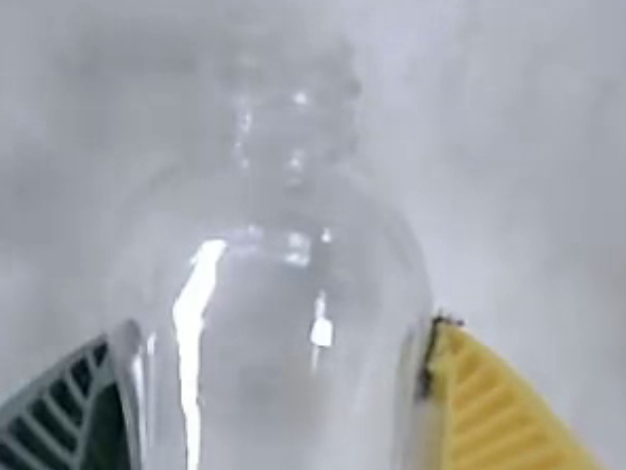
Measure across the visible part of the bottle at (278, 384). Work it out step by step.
Actual span ≈ 3.7 cm
Edge pixels: (140, 391), (416, 379)
Span in the image = sqrt((416 - 140)^2 + (391 - 379)^2) = 276 px
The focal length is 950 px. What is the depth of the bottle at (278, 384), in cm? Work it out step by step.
Depth = focal length * actual span / span in the image = 950 * 3.7 / 276 = 12.7 cm
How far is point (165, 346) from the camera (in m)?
0.12
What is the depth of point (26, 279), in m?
0.13
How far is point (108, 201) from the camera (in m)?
0.12
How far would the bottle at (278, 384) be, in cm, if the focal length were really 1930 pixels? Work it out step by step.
Depth = focal length * actual span / span in the image = 1930 * 3.7 / 276 = 25.9 cm
